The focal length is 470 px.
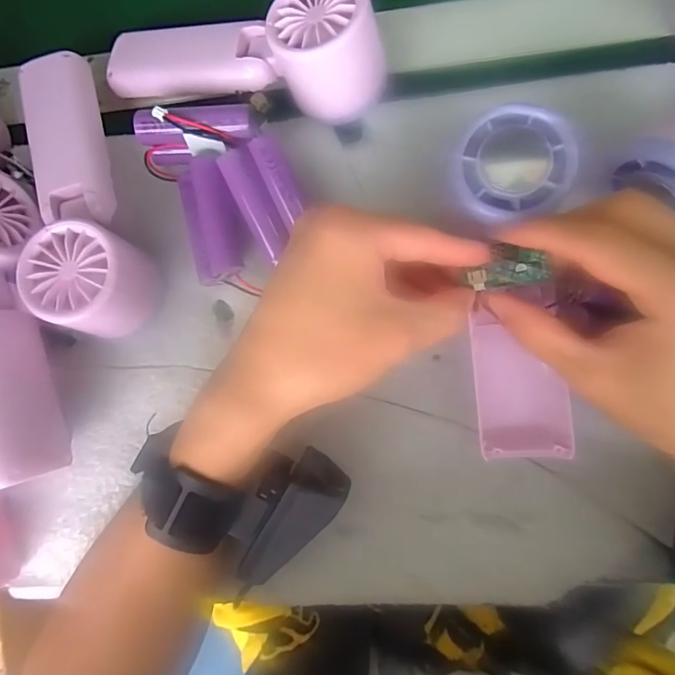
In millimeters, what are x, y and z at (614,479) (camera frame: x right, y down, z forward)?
(141, 72, 250)

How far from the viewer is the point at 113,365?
0.271 metres

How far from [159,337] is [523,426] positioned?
20.8 centimetres

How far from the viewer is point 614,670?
0.329 m

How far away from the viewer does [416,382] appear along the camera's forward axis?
268mm

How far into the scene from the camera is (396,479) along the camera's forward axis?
0.863ft

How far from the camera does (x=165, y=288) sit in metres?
0.278

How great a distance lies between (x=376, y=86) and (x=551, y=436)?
20.7 cm

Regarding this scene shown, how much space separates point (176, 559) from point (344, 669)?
0.205 meters

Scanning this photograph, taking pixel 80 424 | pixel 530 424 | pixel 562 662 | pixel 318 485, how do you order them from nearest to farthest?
1. pixel 318 485
2. pixel 530 424
3. pixel 80 424
4. pixel 562 662

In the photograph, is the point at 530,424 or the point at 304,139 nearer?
the point at 530,424

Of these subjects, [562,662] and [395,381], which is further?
[562,662]

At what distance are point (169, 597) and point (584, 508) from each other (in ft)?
0.702

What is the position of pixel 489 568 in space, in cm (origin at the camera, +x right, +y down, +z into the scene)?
(8.0, 12.2, 25.7)

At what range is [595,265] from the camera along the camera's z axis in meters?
0.186

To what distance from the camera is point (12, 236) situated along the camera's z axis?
24.5 centimetres

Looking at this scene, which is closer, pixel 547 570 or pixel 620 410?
pixel 620 410

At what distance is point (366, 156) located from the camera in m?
0.276

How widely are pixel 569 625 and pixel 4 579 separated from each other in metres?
0.358

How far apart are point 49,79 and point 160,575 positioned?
0.903 feet

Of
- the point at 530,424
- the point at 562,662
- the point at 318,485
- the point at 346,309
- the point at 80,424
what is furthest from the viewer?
the point at 562,662

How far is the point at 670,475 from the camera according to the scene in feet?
0.790

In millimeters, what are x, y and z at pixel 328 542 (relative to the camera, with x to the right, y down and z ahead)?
(-6, 114, 266)
